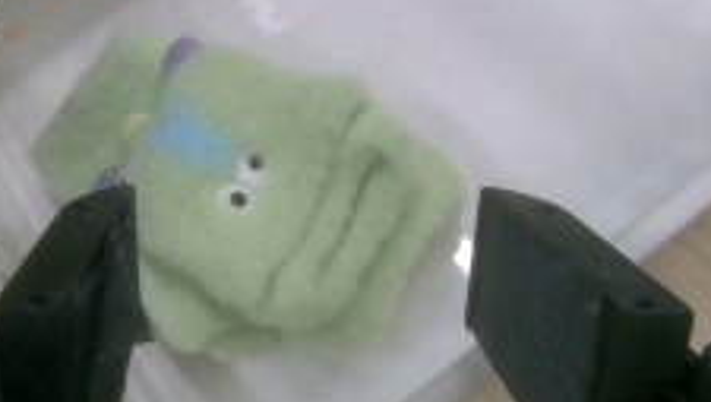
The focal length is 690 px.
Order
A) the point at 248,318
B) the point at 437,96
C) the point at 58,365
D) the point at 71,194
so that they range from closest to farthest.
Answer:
the point at 58,365
the point at 248,318
the point at 71,194
the point at 437,96

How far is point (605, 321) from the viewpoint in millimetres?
77

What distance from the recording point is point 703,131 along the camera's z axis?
22.2 cm

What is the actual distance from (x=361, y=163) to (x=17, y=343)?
0.407ft

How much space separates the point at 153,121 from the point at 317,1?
95 mm

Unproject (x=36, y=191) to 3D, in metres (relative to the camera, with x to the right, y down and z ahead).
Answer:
(-0.118, -0.003, 0.239)

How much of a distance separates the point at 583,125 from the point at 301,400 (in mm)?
121

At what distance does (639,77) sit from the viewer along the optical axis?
231 millimetres

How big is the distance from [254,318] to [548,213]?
98mm

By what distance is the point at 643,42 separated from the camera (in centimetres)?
23.5

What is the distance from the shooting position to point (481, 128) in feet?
0.757

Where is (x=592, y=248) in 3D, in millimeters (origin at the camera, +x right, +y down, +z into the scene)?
(27, 6, 87)

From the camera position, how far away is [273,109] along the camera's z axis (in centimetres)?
18.6

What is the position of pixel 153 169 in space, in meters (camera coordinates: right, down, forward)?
(-0.056, -0.009, 0.183)

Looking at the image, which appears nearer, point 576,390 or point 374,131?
point 576,390

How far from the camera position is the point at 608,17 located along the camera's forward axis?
9.45 inches

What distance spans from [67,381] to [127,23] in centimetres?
22.9

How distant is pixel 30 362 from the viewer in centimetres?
6.3

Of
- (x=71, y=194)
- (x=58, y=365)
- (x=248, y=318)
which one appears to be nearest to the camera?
(x=58, y=365)

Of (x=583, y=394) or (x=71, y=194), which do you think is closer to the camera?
(x=583, y=394)

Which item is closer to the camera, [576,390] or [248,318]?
[576,390]

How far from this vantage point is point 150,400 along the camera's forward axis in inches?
8.16

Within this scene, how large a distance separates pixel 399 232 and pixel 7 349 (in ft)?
0.422
